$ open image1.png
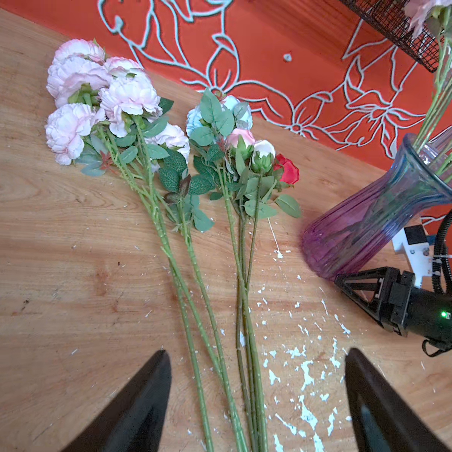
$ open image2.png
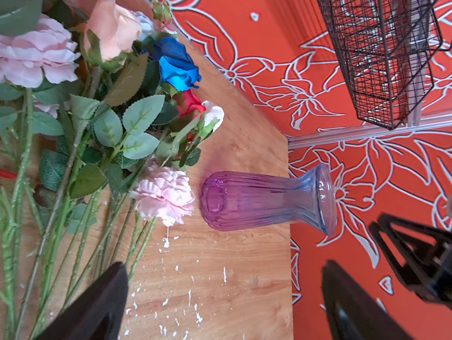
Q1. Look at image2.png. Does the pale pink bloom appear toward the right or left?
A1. Left.

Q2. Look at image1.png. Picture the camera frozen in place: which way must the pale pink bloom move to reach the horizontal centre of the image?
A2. Right.

